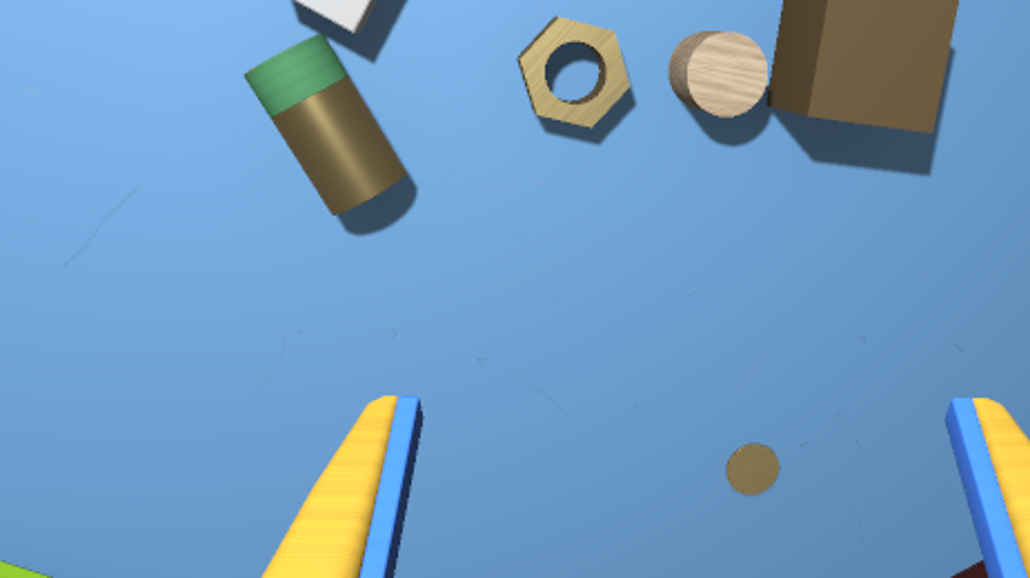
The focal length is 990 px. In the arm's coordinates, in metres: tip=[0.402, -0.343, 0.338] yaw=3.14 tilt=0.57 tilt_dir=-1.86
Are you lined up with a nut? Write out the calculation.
Nut: pixel (606, 81)
Spot straight below the gripper: (515, 132)
Offset right in the picture ~ 0.034 m
Offset up in the picture ~ 0.022 m
Picture right, in the arm's axes = (cos(yaw), sin(yaw)) = (cos(3.14), sin(3.14)) = (-1.000, 0.002)
Picture up, in the arm's axes = (-sin(yaw), cos(yaw)) = (-0.002, -1.000)
Move = offset right * picture right + offset up * picture up = 0.034 * (-1.000, 0.002) + 0.022 * (-0.002, -1.000) = (-0.034, -0.022) m
Goal = tip + move = (0.402, -0.343) + (-0.034, -0.022) = (0.368, -0.365) m
Length of the move = sqrt((-0.034)**2 + (-0.022)**2) = 0.040 m
Lined up (within 0.02 m)? 0.040 >= 0.02, so no
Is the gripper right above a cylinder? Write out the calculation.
Cylinder: pixel (719, 72)
Spot straight below the gripper: (515, 132)
Offset right in the picture ~ 0.076 m
Offset up in the picture ~ 0.025 m
Picture right, in the arm's axes = (cos(yaw), sin(yaw)) = (cos(3.14), sin(3.14)) = (-1.000, 0.002)
Picture up, in the arm's axes = (-sin(yaw), cos(yaw)) = (-0.002, -1.000)
Move = offset right * picture right + offset up * picture up = 0.076 * (-1.000, 0.002) + 0.025 * (-0.002, -1.000) = (-0.076, -0.025) m
Goal = tip + move = (0.402, -0.343) + (-0.076, -0.025) = (0.326, -0.368) m
Length of the move = sqrt((-0.076)**2 + (-0.025)**2) = 0.080 m
Lined up (within 0.02 m)? 0.080 >= 0.02, so no
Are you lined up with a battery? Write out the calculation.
Battery: pixel (325, 123)
Spot straight below the gripper: (515, 132)
Offset right in the picture ~ -0.071 m
Offset up in the picture ~ 0.008 m
Picture right, in the arm's axes = (cos(yaw), sin(yaw)) = (cos(3.14), sin(3.14)) = (-1.000, 0.002)
Picture up, in the arm's axes = (-sin(yaw), cos(yaw)) = (-0.002, -1.000)
Move = offset right * picture right + offset up * picture up = -0.071 * (-1.000, 0.002) + 0.008 * (-0.002, -1.000) = (0.071, -0.008) m
Goal = tip + move = (0.402, -0.343) + (0.071, -0.008) = (0.473, -0.351) m
Length of the move = sqrt(0.071**2 + (-0.008)**2) = 0.071 m
Lined up (within 0.02 m)? 0.071 >= 0.02, so no
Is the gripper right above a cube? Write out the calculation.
Cube: pixel (862, 52)
Spot straight below the gripper: (515, 132)
Offset right in the picture ~ 0.127 m
Offset up in the picture ~ 0.033 m
Picture right, in the arm's axes = (cos(yaw), sin(yaw)) = (cos(3.14), sin(3.14)) = (-1.000, 0.002)
Picture up, in the arm's axes = (-sin(yaw), cos(yaw)) = (-0.002, -1.000)
Move = offset right * picture right + offset up * picture up = 0.127 * (-1.000, 0.002) + 0.033 * (-0.002, -1.000) = (-0.127, -0.033) m
Goal = tip + move = (0.402, -0.343) + (-0.127, -0.033) = (0.275, -0.376) m
Length of the move = sqrt((-0.127)**2 + (-0.033)**2) = 0.131 m
Lined up (within 0.02 m)? 0.131 >= 0.02, so no
